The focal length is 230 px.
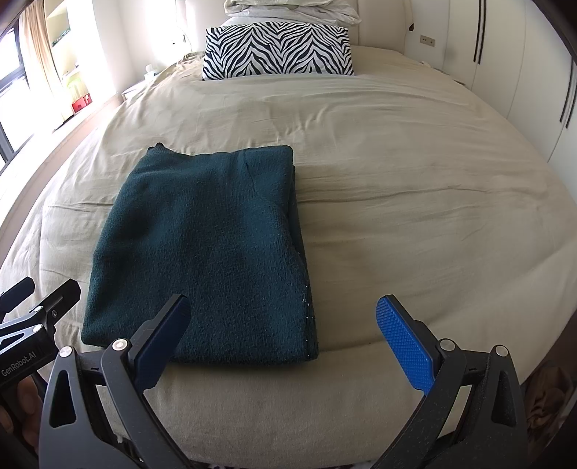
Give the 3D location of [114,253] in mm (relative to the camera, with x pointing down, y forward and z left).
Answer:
(18, 159, 156)

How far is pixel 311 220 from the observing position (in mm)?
285

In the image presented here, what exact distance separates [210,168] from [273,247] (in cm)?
13.3

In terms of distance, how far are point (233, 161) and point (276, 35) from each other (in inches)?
30.60

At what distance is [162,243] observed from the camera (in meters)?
0.179

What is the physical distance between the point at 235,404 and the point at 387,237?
0.254 m

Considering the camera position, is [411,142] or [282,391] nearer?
[282,391]

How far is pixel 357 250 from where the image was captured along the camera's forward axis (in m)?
0.257

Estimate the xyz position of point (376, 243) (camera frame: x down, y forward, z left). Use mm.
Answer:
(11, 263, -108)

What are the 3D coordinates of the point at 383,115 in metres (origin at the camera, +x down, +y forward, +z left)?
(-0.299, 0.480, -0.244)

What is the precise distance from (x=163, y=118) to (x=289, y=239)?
0.588 m

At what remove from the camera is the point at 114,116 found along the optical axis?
60.9 centimetres

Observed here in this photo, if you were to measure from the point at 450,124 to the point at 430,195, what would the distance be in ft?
1.326

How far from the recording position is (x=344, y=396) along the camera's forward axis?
16.5 centimetres

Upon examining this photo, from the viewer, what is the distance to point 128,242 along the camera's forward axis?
0.172 m

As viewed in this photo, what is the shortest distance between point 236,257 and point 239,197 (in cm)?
6.9

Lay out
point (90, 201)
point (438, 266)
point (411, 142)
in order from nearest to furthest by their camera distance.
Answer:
point (438, 266), point (90, 201), point (411, 142)

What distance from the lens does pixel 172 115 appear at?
0.519 metres

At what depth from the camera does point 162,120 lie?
50.6 centimetres

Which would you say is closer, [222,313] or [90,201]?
[222,313]

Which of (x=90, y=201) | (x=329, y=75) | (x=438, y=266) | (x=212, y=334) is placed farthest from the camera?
(x=329, y=75)

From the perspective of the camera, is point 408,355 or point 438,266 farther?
point 438,266

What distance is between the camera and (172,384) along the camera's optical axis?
16.8cm
